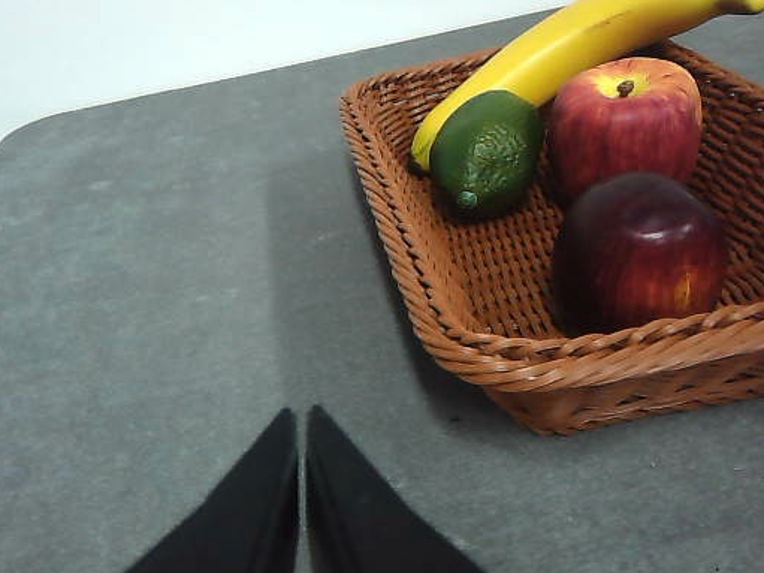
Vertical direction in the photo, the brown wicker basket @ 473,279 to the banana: up.
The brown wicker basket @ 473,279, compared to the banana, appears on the left side in the image.
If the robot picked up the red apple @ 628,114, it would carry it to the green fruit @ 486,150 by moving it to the left in the frame.
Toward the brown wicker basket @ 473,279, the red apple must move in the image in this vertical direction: down.
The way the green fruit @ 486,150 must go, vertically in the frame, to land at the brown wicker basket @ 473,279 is down.
